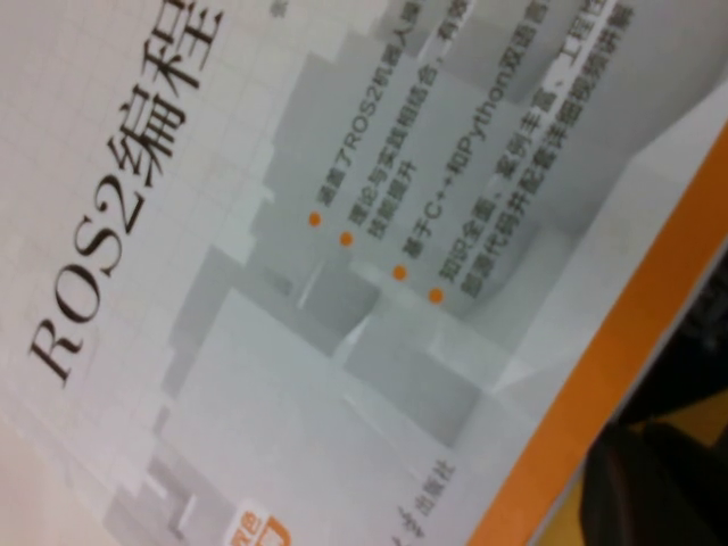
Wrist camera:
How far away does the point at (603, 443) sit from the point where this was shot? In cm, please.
11.0 cm.

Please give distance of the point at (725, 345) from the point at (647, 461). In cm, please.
3.1 cm.

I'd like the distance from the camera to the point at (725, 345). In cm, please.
11.6 cm.

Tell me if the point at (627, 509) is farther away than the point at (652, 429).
No.

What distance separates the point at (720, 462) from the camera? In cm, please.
9.9 cm.

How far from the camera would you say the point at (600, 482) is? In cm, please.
11.0 cm.

